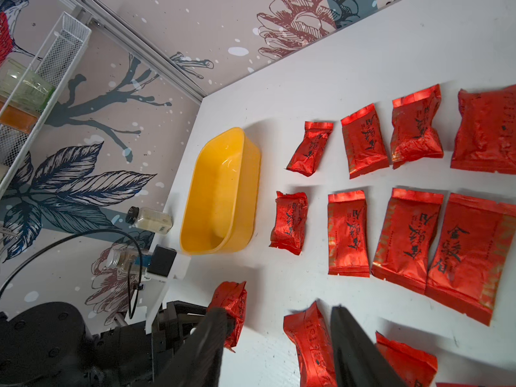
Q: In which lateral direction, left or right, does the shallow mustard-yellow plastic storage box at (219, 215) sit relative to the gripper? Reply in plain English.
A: Measured against the claw, the shallow mustard-yellow plastic storage box at (219, 215) lies left.
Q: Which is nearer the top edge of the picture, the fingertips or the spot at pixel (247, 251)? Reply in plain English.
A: The spot at pixel (247, 251) is closer to the top edge than the fingertips.
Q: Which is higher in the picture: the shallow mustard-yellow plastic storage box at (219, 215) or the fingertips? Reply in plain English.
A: The shallow mustard-yellow plastic storage box at (219, 215) is higher in the picture.
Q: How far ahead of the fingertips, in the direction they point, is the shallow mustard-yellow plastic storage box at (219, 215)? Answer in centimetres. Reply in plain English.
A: Measured along the approach axis, the fingertips are short of the shallow mustard-yellow plastic storage box at (219, 215) by 35.9 cm.
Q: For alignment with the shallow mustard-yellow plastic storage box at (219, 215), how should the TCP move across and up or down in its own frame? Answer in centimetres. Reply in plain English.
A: The alignment correction needed for the shallow mustard-yellow plastic storage box at (219, 215) in gripper coordinates is 13.0 cm to the left and 17.7 cm down.
